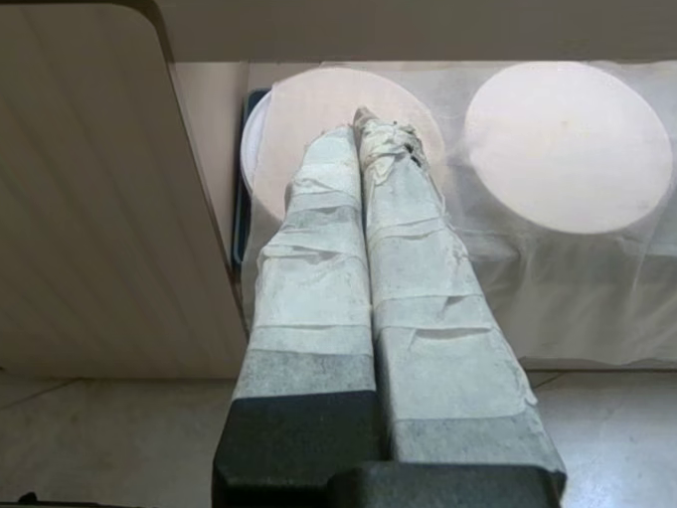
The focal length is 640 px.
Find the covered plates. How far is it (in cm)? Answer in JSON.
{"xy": [567, 149], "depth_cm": 75.3}
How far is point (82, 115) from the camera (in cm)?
44.3
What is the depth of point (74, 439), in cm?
105.4
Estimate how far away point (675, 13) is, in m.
0.37
